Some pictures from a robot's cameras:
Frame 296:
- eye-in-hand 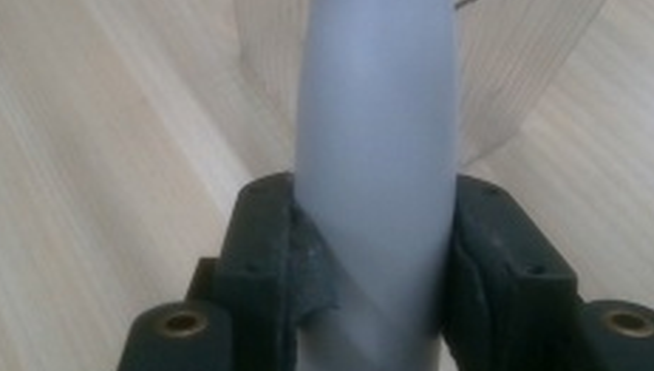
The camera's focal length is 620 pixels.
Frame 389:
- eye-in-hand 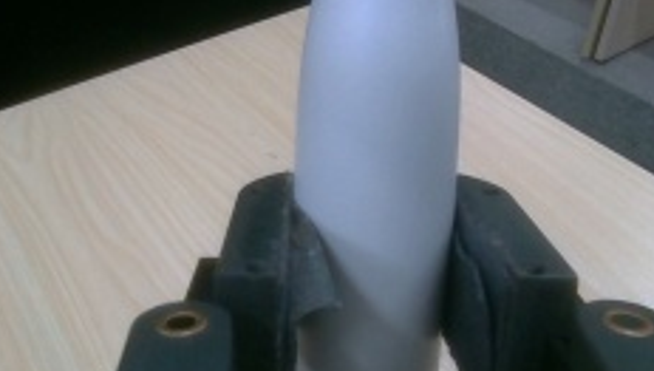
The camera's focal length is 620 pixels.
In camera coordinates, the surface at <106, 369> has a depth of 330 millimeters.
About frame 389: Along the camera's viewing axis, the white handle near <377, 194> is 86 millimeters out.
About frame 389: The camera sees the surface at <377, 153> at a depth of 85 millimeters.
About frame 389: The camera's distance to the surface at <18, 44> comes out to 574 millimeters.
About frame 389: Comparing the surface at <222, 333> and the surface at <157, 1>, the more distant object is the surface at <157, 1>.
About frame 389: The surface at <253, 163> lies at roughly 457 millimeters from the camera.
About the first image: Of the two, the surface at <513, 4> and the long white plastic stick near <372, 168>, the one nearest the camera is the long white plastic stick near <372, 168>.
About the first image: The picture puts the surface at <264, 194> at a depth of 95 millimeters.
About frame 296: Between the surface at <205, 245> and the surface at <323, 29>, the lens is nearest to the surface at <323, 29>.
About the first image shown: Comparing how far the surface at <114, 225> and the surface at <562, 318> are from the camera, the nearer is the surface at <562, 318>.
